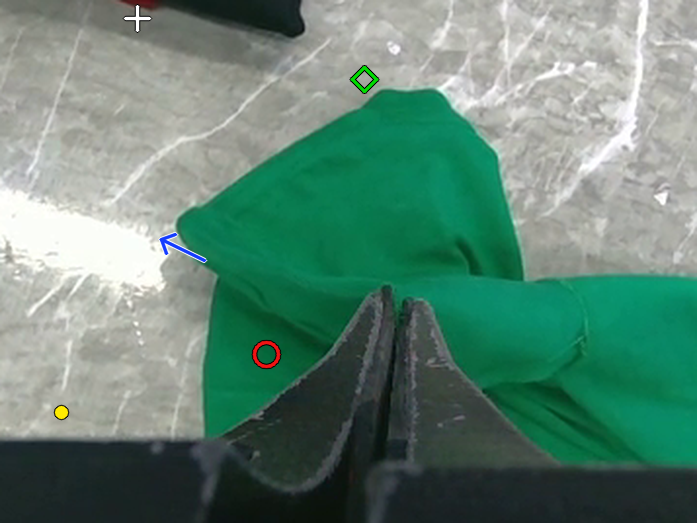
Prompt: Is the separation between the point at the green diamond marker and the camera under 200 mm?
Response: no

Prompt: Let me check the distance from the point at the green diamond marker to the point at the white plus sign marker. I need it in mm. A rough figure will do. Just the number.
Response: 109

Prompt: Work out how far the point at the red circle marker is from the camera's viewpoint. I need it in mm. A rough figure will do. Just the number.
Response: 350

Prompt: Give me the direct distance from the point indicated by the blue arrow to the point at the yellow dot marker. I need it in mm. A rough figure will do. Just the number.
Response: 82

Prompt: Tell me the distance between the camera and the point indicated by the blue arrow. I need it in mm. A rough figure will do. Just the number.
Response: 348

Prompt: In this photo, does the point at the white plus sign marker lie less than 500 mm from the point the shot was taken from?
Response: yes

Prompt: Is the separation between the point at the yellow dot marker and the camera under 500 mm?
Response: yes

